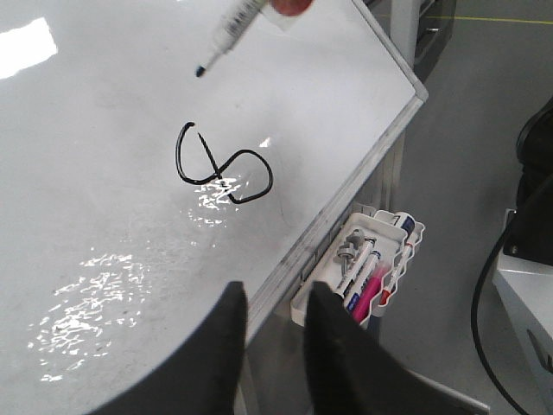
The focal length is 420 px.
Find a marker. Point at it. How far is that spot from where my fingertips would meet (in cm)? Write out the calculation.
Where the fingertips would meet: pixel (275, 311), depth ≈ 11.6 cm
Marker: pixel (243, 12), depth ≈ 23.9 cm
Forward = object depth − fingertip depth = 23.9 − 11.6 = 12.3 cm
Right of the fingertips ≈ -1.8 cm
Down from the fingertips ≈ -13.2 cm
Total distance = √(forward² + right² + down²) = √(12.3² + (-1.8)² + (-13.2)²) = 18.1 cm
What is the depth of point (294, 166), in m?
0.422
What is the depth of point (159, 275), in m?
0.301
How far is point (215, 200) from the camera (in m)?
0.352
